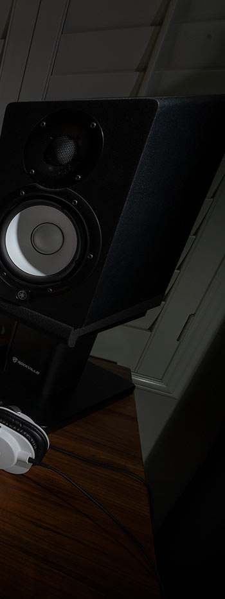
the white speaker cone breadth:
3.6 inches
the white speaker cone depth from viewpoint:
21.7 inches
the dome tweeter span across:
4.0 inches
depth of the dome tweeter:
20.5 inches
